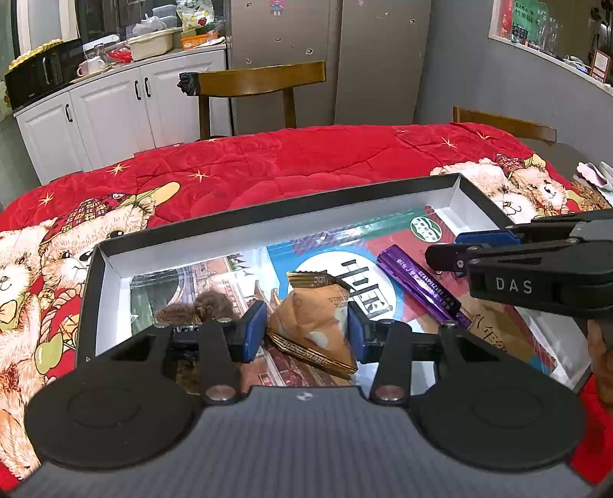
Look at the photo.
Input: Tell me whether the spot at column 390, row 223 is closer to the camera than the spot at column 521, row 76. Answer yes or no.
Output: Yes.
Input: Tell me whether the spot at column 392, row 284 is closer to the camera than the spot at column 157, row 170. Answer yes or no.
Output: Yes.
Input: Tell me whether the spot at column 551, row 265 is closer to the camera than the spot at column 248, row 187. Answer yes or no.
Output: Yes.
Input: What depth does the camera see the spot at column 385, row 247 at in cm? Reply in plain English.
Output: From the viewpoint of this photo, the spot at column 385, row 247 is 21.6 centimeters away.
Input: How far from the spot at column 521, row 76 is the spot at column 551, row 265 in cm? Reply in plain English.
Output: distance from the spot at column 551, row 265 to the spot at column 521, row 76 is roughly 116.1 centimeters
